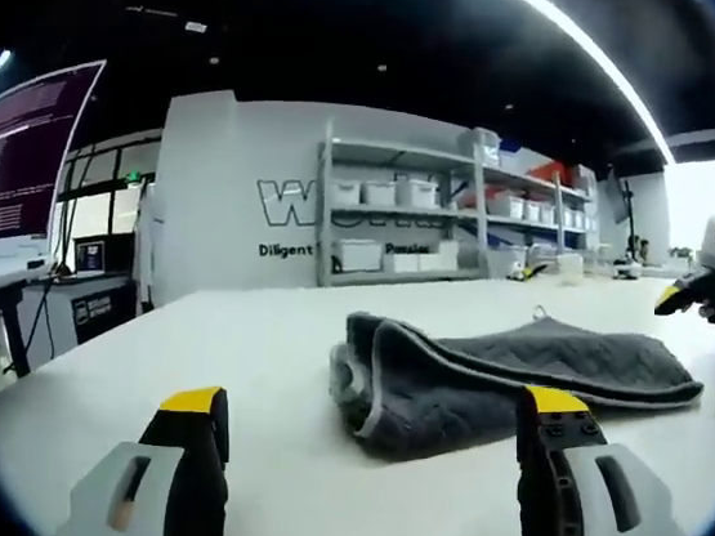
From this vantage point, how far off is the white table at pixel <250, 351>?
Options: 0.3 meters | 0.5 meters
0.3 meters
From this vantage point, how far off is the surface at <244, 237>?
Options: 1.1 meters | 2.5 meters
2.5 meters
From this vantage point, how far off is the surface at <220, 235>?
Options: 4.1 meters | 2.4 meters | 7.0 meters
2.4 meters
From this vantage point, how far off is the surface at <495, 94>?
Options: 2.3 meters | 1.1 meters
2.3 meters
From this vantage point, how far off is the surface at <258, 166>?
Options: 1.4 meters | 7.7 meters | 2.5 meters | 4.4 meters
2.5 meters
